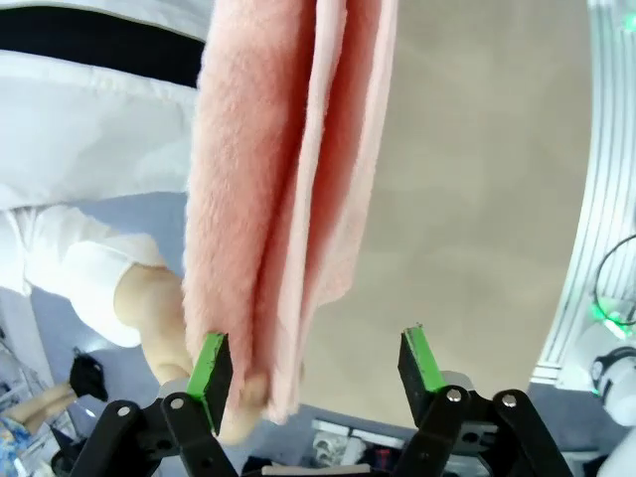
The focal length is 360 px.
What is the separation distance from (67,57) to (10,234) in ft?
0.741

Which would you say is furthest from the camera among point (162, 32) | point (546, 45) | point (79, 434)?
point (79, 434)

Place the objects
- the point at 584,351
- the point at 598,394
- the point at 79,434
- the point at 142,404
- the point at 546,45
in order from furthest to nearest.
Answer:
the point at 79,434 > the point at 142,404 > the point at 584,351 > the point at 598,394 > the point at 546,45

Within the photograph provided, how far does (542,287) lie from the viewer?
0.528 m

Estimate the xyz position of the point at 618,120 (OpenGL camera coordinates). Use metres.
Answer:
(0.620, 0.254, -0.521)

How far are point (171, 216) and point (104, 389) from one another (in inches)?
68.76

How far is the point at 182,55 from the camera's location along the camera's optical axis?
1.439 feet

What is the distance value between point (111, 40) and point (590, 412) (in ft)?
7.765

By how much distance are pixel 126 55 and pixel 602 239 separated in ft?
2.946

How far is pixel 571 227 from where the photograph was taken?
0.490m

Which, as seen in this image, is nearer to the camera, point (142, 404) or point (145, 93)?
point (145, 93)

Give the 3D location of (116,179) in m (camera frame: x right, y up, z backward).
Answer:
(-0.284, 0.092, -0.454)

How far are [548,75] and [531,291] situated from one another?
0.361 m

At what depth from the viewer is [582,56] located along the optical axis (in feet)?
1.352

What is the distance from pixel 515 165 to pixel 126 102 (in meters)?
0.566

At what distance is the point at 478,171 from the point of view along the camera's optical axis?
52.1cm

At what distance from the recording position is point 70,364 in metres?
2.561

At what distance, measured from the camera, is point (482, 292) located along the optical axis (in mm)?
565

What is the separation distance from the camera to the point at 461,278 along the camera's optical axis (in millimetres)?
570

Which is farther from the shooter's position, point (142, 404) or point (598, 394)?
point (142, 404)

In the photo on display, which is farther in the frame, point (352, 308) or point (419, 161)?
point (352, 308)

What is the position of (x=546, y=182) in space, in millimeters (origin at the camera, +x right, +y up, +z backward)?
(365, 99, -489)

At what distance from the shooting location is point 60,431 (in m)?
2.330
